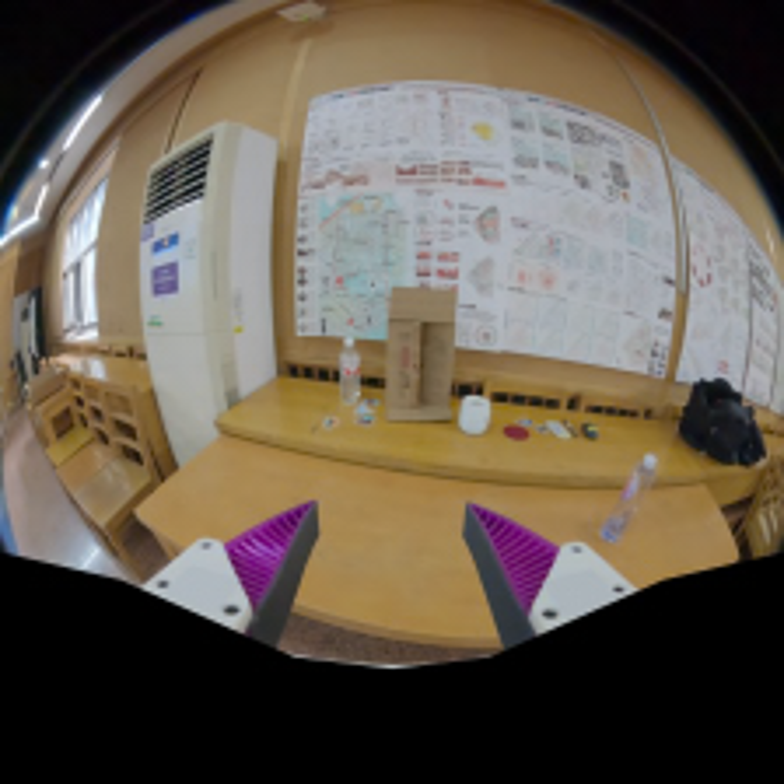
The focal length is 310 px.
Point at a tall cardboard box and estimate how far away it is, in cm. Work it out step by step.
Position in the image: (421, 337)
Opposite edges: (386, 353), (453, 353)
Span in the image = 453 - 386 = 67 px
Real span ≈ 22.2 cm
Depth = focal length × real span / span in the image = 310 × 22.2 / 67 = 102.7 cm
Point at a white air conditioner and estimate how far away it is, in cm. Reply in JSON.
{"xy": [204, 274], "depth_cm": 79.3}
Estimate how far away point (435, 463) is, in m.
0.772
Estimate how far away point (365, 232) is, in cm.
105.4
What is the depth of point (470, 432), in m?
0.898
